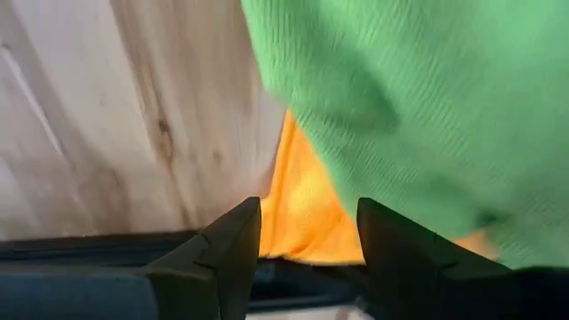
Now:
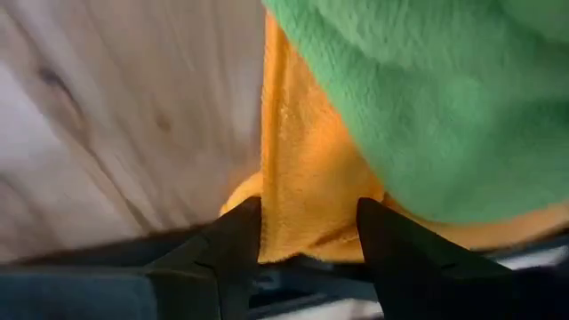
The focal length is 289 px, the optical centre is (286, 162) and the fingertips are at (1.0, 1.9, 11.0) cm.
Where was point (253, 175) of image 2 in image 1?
[266, 198]
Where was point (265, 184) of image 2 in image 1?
[272, 205]
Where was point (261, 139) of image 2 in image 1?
[274, 175]
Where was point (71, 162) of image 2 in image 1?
[157, 175]
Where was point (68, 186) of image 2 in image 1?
[150, 189]
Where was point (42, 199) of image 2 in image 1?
[132, 195]
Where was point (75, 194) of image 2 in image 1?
[152, 195]
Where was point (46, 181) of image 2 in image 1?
[139, 184]
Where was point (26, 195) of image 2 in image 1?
[124, 191]
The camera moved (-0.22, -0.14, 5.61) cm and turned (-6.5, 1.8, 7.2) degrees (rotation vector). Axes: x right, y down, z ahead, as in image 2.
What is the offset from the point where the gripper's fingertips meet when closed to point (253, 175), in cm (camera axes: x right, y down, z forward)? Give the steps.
Same point in image 1: (266, 198)
Lens distortion: small
Corrected for the turn = (266, 198) rotated by (6.5, -1.8, -7.2) degrees = (260, 168)
Disparity in x = 260 - 253 = 7 px, too small to triangulate
Depth ~ 11.3 cm
Right of the camera = (x - centre x) * depth / focal length = (253 - 286) * 11.3 / 289 = -1.3 cm
Down from the camera = (y - centre y) * depth / focal length = (175 - 162) * 11.3 / 289 = 0.5 cm
Offset = (right, down, depth) - fingertips = (-1.3, 0.5, 11.3) - (1.0, 1.9, 11.0) = (-2.3, -1.4, 0.3) cm
Between the fingers? maybe
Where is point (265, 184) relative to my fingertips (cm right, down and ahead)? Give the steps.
Same point in image 1: (272, 205)
Lens distortion: small
Corrected for the turn = (272, 205) rotated by (6.5, -1.8, -7.2) degrees = (267, 174)
Disparity in y = 174 - 184 = -10 px
Pixels from centre = 174 - 162 = 12 px
Depth = (focal length * move down - pixels from centre * move ahead) / disparity = (289 * (-0.14) - 12 * 5.61) / (-10) = (-40.46 - 67.32) / (-10) = -107.78 / (-10) = 10.8 cm
Right of the camera = (x - centre x) * depth / focal length = (265 - 286) * 10.8 / 289 = -0.8 cm
Down from the camera = (y - centre y) * depth / focal length = (184 - 162) * 10.8 / 289 = 0.8 cm
Offset = (right, down, depth) - fingertips = (-0.8, 0.8, 10.8) - (1.0, 1.9, 11.0) = (-1.8, -1.1, -0.2) cm
Between the fingers? maybe
